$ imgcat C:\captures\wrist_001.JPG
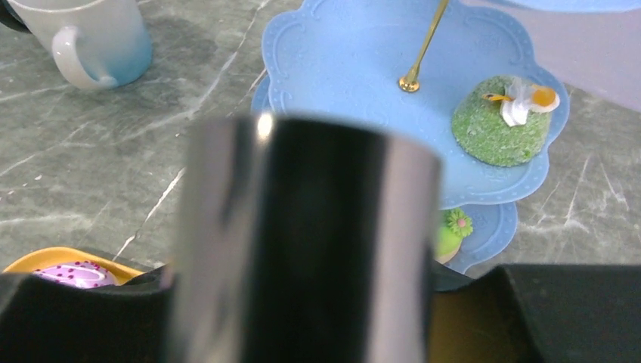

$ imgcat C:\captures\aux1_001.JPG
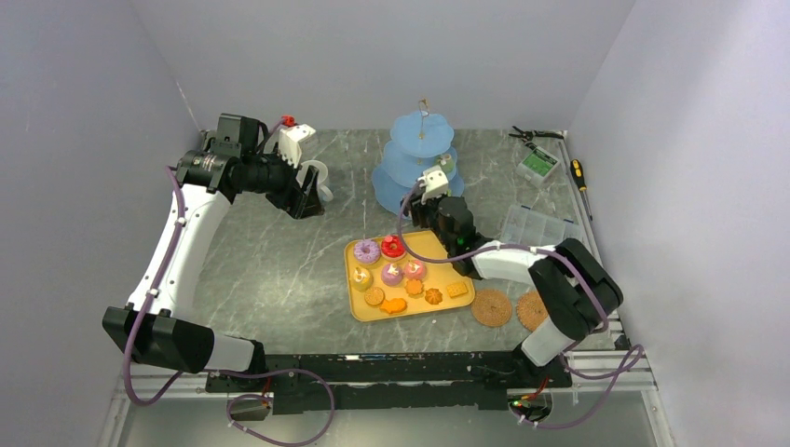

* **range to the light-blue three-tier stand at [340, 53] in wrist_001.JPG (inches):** 9
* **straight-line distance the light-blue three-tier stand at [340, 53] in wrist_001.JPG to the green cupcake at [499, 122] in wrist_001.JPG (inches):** 5
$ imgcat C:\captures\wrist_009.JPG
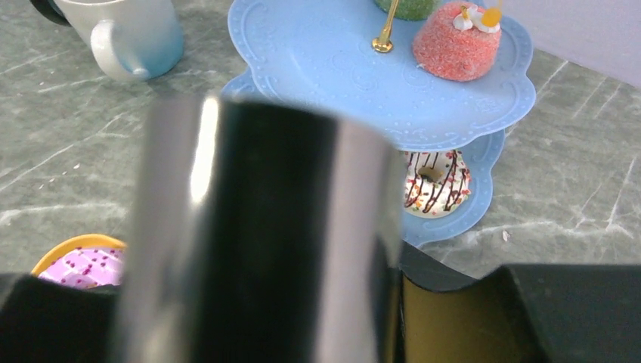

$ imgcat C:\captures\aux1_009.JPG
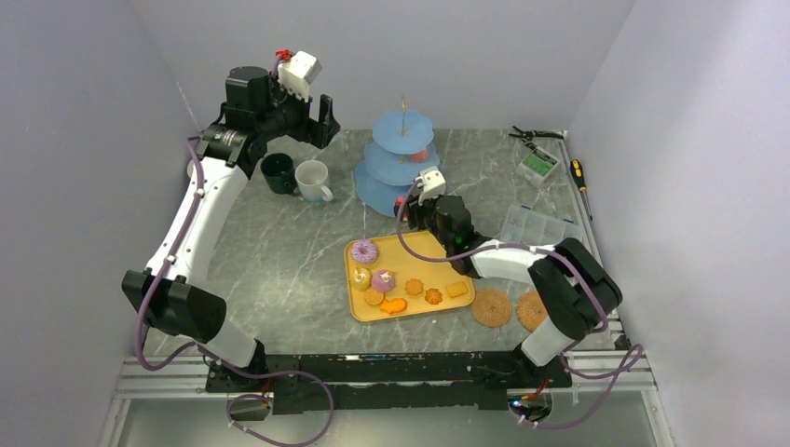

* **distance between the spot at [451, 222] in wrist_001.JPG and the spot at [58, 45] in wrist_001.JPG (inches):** 13
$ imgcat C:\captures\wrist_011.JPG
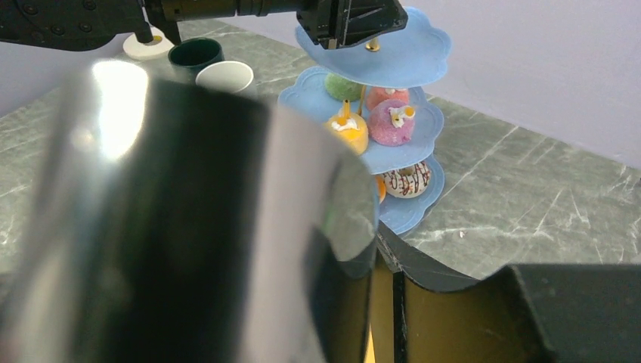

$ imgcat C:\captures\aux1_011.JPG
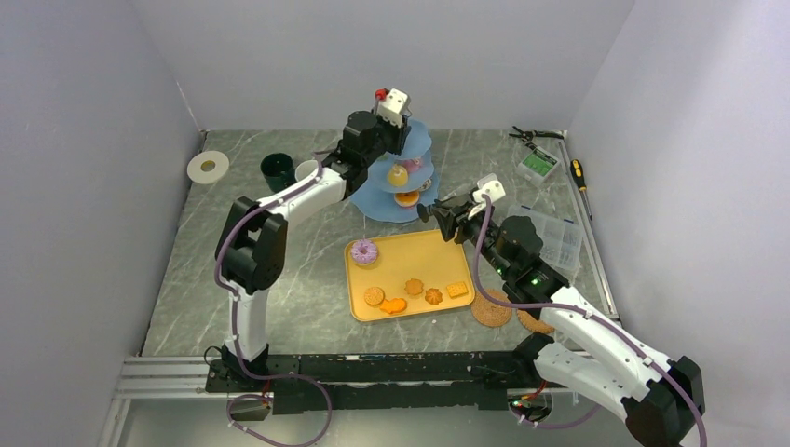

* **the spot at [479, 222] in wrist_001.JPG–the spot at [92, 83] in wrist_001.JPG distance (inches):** 14
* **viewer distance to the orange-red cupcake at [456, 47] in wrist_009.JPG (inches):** 8
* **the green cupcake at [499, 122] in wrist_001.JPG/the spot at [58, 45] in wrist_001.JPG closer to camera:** green cupcake at [499, 122] in wrist_001.JPG
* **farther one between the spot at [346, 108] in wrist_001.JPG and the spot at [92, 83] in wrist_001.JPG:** spot at [92, 83] in wrist_001.JPG
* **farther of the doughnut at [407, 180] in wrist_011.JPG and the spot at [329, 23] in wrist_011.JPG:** doughnut at [407, 180] in wrist_011.JPG
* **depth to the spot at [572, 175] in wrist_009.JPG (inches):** 12
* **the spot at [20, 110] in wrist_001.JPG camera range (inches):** 12
